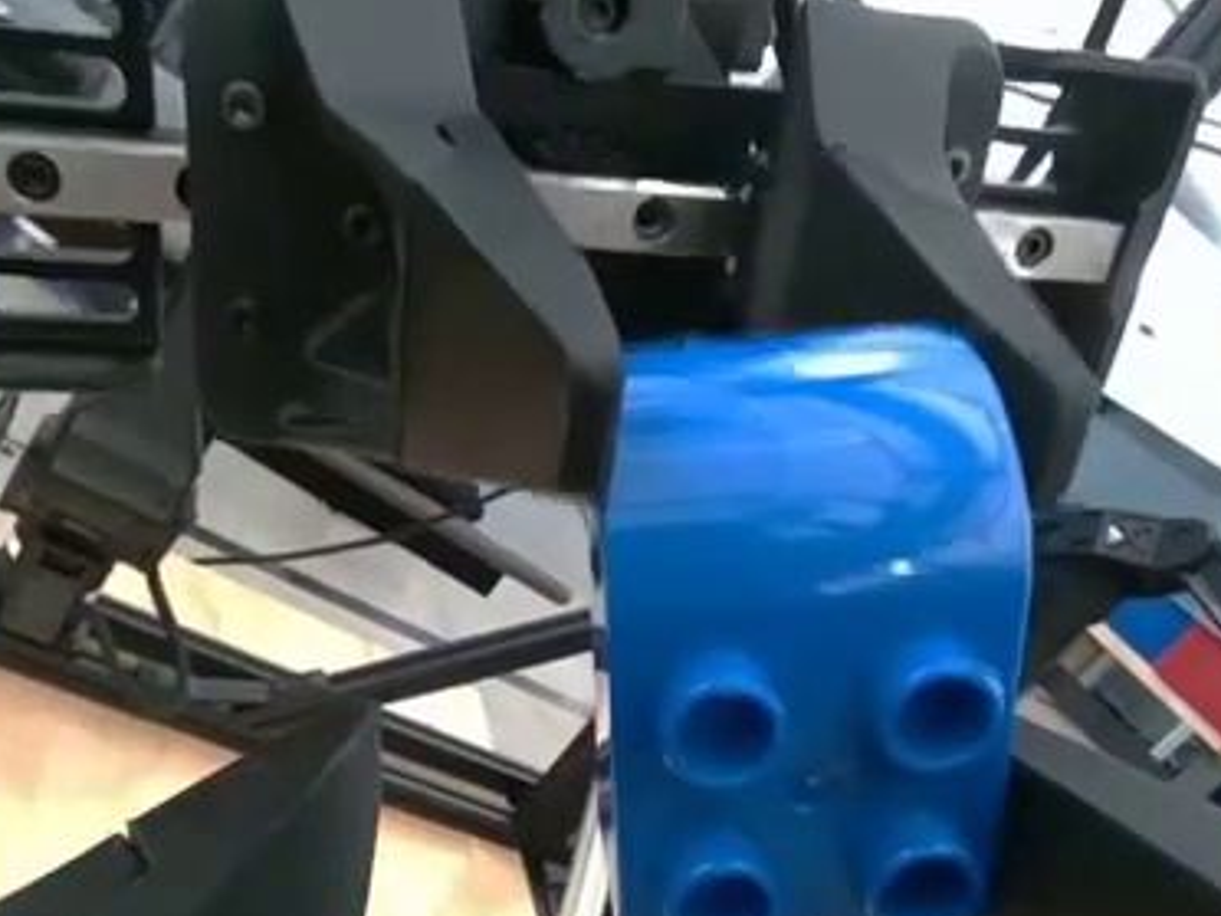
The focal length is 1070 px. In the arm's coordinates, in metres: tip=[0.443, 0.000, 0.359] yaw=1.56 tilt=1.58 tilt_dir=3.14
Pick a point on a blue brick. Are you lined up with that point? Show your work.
Blue brick: at (812, 536)
Where the gripper would land if lowered vertically: (639, 728)
Offset right in the image ~ -0.007 m (as if seen from straight overhead; perspective puts the point's pixel right of the landing spot)
Offset up in the image ~ -0.022 m (as if seen from straight overhead; perspective puts the point's pixel above the landing spot)
Image right, in the arm's axes = (cos(yaw), sin(yaw)) = (cos(1.56), sin(1.56)) = (0.011, 1.000)
Image up, in the arm's axes = (-sin(yaw), cos(yaw)) = (-1.000, 0.011)
Move = offset right * image right + offset up * image up = -0.007 * (0.011, 1.000) + (-0.022) * (-1.000, 0.011) = (0.022, -0.007) m
New position = tip + move = (0.443, 0.000) + (0.022, -0.007) = (0.465, -0.007) m
Distance to move = sqrt(0.022**2 + (-0.007)**2) = 0.023 m
Lined up (within 0.02 m)? 0.023 >= 0.02, so no
